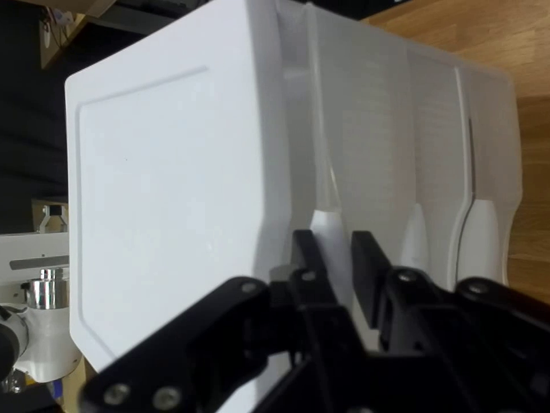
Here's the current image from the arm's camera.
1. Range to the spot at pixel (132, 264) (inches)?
Maybe 12.4 in.
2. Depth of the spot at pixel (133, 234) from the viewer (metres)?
Depth: 0.309 m.
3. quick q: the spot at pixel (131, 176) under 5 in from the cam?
no
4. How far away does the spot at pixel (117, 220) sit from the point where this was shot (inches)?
The depth is 13.3 in.
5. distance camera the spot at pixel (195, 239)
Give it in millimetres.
It's roughly 232 mm from the lens.
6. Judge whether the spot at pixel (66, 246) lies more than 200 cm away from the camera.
no
